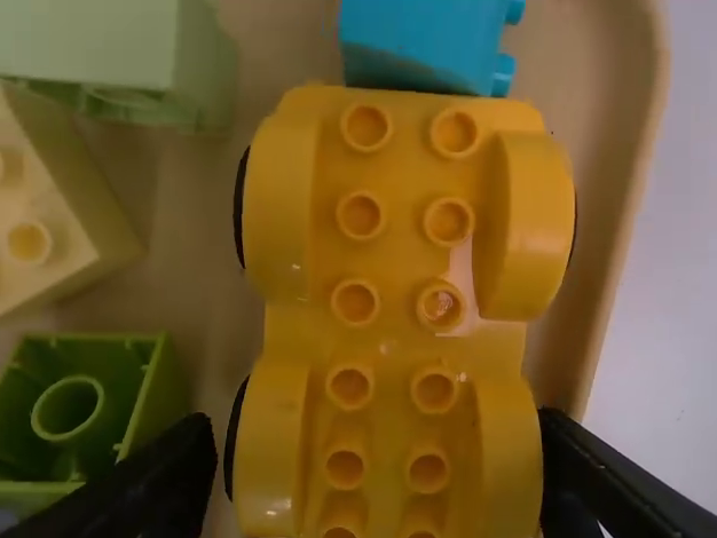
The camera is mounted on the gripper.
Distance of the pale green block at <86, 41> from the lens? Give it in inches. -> 2.9
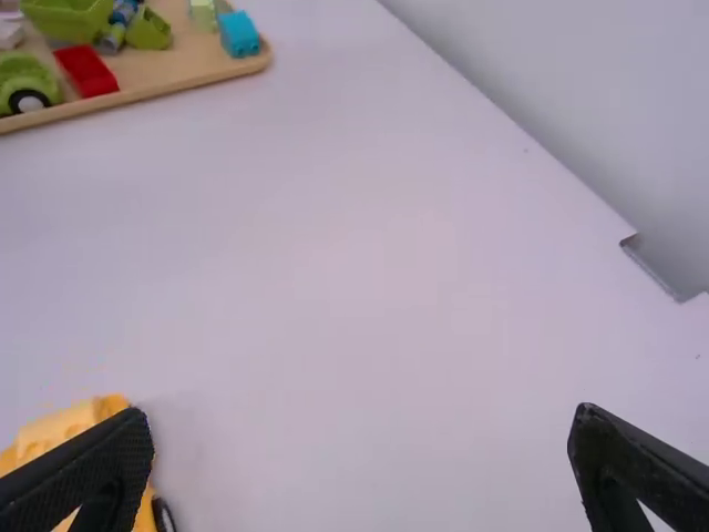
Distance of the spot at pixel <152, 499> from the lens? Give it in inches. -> 8.2
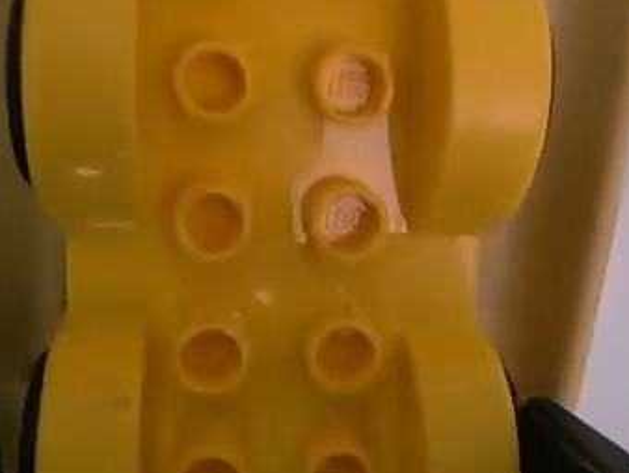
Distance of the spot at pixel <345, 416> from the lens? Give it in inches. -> 3.5
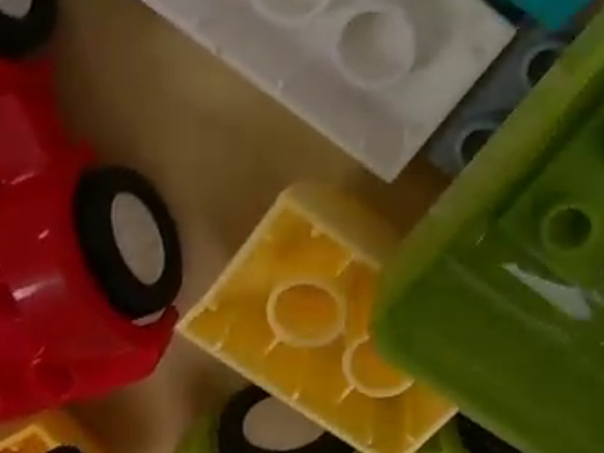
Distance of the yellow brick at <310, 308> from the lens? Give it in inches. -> 4.7
